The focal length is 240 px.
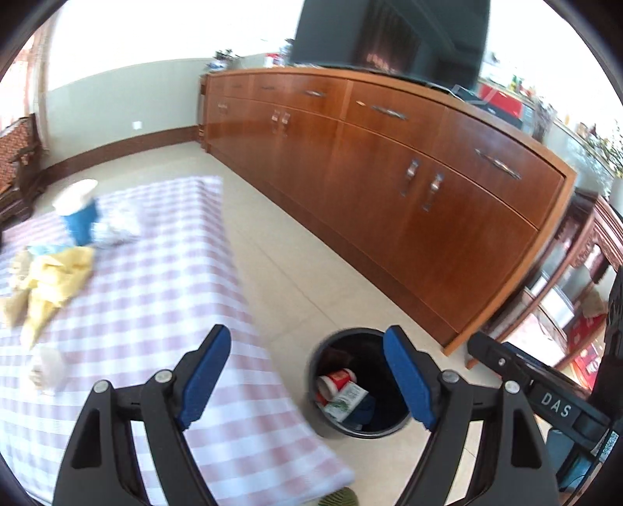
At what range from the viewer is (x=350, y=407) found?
0.477 meters

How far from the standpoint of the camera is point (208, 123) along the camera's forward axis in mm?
1702

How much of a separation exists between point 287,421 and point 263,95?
1.396 m

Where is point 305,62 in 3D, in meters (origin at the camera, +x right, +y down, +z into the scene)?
(0.007, -1.236, 1.059)

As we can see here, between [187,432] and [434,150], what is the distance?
0.793m

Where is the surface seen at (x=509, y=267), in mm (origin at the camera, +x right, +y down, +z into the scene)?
(587, 6, 495)

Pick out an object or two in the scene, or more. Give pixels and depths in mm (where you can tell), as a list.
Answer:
- white lid (76, 196)
- black trash bin (333, 422): 333 mm
- yellow wrapper (51, 280)
- white wad (46, 369)
- checked tablecloth (155, 295): 214 mm

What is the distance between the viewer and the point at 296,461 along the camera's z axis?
0.447ft

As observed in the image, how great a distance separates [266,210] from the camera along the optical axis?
49.81 inches

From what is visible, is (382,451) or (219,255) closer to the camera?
(219,255)

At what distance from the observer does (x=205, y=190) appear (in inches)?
16.52

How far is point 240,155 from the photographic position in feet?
4.733

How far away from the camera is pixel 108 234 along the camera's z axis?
0.743 ft

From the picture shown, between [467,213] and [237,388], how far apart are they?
27.57 inches

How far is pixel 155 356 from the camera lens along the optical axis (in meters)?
0.167

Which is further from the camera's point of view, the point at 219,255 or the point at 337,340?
the point at 337,340

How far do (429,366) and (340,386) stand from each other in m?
0.522

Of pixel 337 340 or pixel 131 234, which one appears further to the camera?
pixel 337 340
